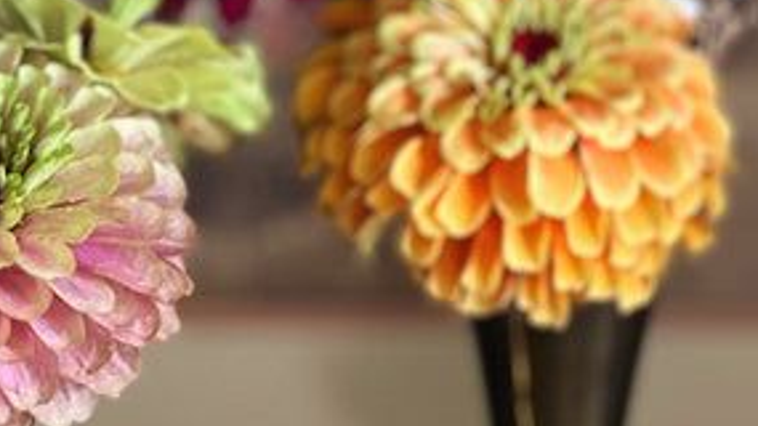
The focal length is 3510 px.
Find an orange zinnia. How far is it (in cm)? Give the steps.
Position in the image: (517, 129)
Endpoints: (304, 65), (724, 198)
Size in the image = sqrt((724 - 304)^2 + (198 - 65)^2) = 441 px
True size ≈ 7.6 cm
Distance = focal length * true size / size in the image = 3510 * 7.6 / 441 = 60.5 cm
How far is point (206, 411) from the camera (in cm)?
75.8
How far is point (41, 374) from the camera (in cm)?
55.1
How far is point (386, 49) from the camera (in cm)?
61.1
